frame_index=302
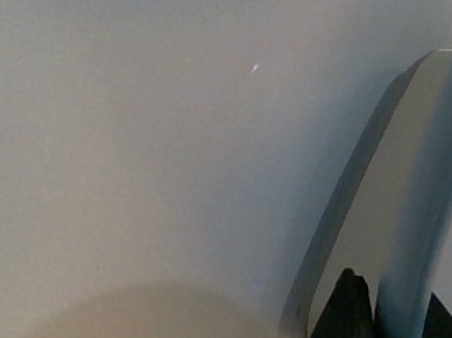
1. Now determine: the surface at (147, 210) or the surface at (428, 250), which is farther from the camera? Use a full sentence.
Of the surface at (147, 210) and the surface at (428, 250), the one farther from the camera is the surface at (147, 210).
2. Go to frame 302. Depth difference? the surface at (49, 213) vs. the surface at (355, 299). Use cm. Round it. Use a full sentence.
Relative to the camera, the surface at (49, 213) is deeper than the surface at (355, 299) by 26 centimeters.
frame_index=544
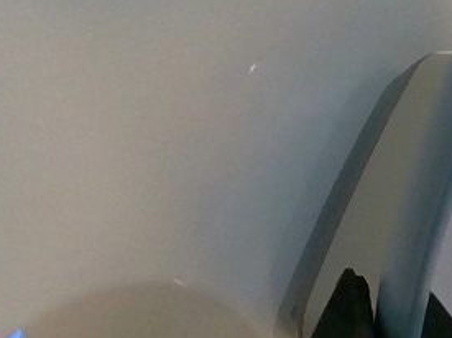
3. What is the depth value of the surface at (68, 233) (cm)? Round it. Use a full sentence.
The image puts the surface at (68, 233) at a depth of 35 centimeters.
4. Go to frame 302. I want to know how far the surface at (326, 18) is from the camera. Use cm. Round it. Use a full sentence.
The surface at (326, 18) is at a depth of 42 centimeters.
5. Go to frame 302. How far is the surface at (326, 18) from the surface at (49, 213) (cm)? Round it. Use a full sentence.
The actual distance between the surface at (326, 18) and the surface at (49, 213) is close to 21 centimeters.
